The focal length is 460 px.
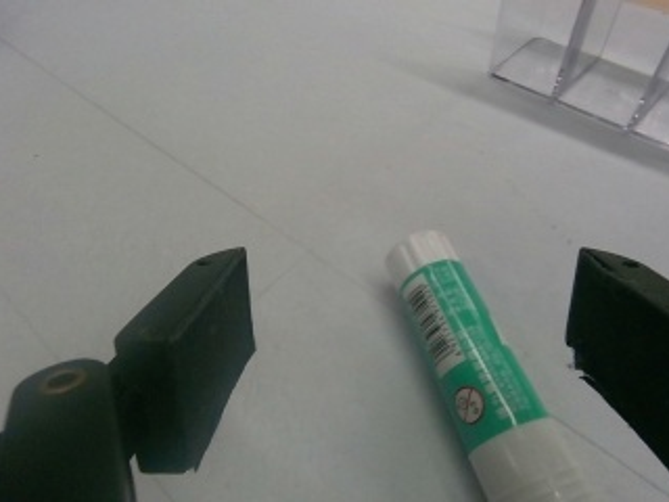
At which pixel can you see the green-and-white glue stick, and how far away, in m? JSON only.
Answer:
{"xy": [469, 371], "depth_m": 0.128}

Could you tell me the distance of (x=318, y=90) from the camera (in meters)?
0.263

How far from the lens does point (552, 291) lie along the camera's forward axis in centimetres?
16.7

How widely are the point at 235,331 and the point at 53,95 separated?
0.266 m

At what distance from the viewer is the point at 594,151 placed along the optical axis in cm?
21.3

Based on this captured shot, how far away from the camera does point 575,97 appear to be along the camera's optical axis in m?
0.233

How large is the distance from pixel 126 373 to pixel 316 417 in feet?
0.301

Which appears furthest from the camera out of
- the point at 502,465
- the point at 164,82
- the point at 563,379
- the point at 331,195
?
the point at 164,82

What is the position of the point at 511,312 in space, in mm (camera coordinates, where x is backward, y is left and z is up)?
(-164, -66, -23)

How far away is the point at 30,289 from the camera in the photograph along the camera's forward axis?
0.631ft

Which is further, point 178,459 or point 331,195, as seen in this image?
point 331,195

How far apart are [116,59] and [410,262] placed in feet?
0.840

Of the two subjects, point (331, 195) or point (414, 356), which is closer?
point (414, 356)

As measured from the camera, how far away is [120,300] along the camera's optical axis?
18.4 cm

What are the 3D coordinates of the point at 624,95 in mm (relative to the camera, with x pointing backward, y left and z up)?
(-222, -150, 81)

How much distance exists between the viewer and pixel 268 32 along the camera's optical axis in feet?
1.017

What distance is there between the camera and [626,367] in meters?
0.077

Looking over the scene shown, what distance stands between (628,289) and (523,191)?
134 millimetres
